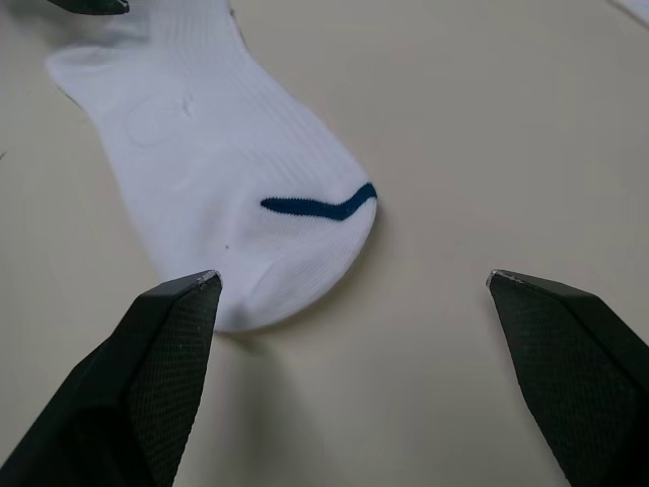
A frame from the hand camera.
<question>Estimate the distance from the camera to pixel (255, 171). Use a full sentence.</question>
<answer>The scene depth at pixel (255, 171) is 0.145 m.</answer>
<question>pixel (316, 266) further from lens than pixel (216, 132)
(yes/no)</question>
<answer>No.</answer>
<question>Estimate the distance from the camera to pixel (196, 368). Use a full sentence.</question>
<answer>The z-distance from the camera to pixel (196, 368) is 0.082 m.</answer>
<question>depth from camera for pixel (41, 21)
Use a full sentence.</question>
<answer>Measured from the camera, pixel (41, 21) is 0.230 m away.</answer>
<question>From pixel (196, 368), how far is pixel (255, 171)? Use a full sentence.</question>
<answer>Taking depth into account, pixel (196, 368) and pixel (255, 171) are 0.081 m apart.</answer>
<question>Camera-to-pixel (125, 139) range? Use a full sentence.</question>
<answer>The z-distance from the camera to pixel (125, 139) is 0.171 m.</answer>
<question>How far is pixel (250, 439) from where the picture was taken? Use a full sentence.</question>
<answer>From the lens, pixel (250, 439) is about 0.100 m away.</answer>
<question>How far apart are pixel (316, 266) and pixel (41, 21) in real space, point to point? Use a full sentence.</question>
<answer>The distance from pixel (316, 266) to pixel (41, 21) is 0.240 m.</answer>
